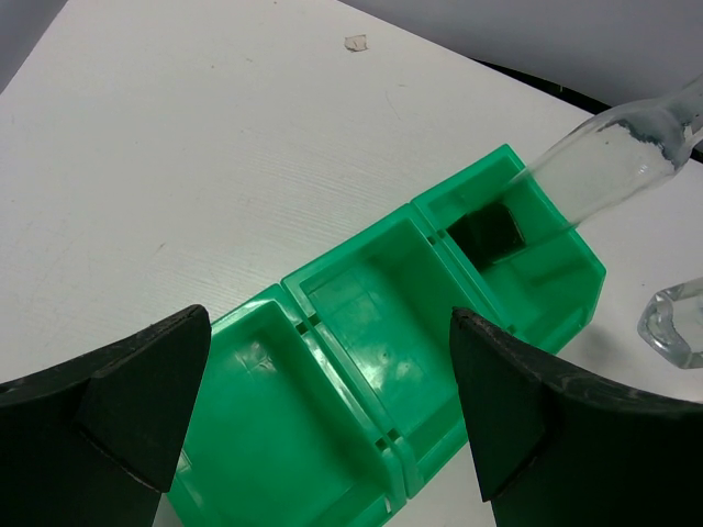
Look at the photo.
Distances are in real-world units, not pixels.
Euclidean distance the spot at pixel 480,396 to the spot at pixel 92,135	38.3 centimetres
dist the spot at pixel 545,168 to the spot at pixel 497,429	24.1 centimetres
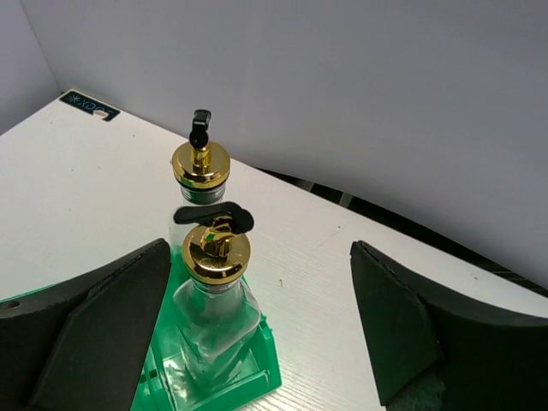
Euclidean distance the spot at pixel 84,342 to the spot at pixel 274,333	35.7 centimetres
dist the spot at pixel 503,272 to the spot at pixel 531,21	38.3 centimetres
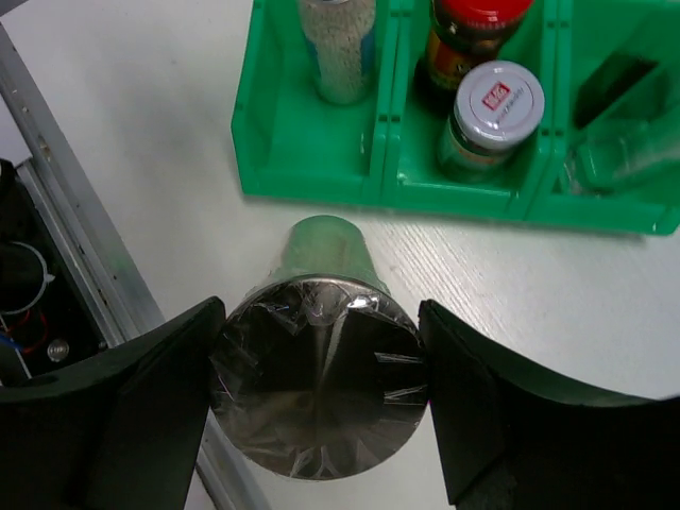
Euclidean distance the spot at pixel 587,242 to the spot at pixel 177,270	37.5 centimetres
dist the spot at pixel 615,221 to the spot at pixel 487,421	32.6 centimetres
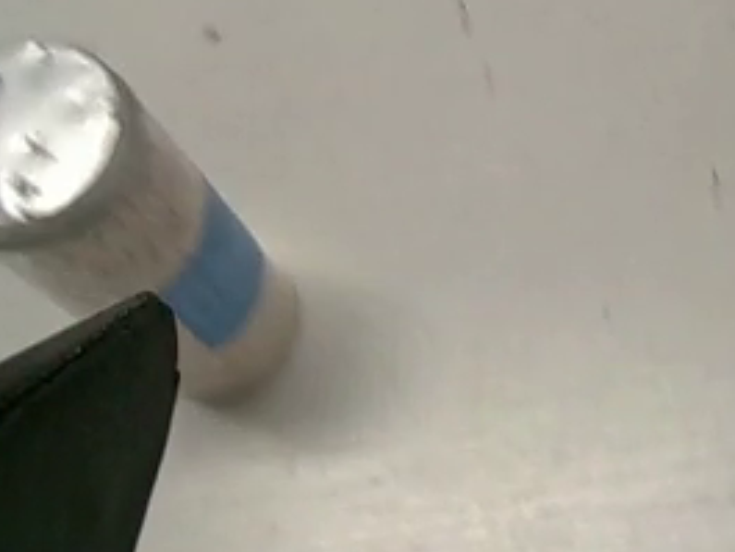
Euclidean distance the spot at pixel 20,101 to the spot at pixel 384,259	16.1 centimetres
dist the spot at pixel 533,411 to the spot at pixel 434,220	8.6 centimetres
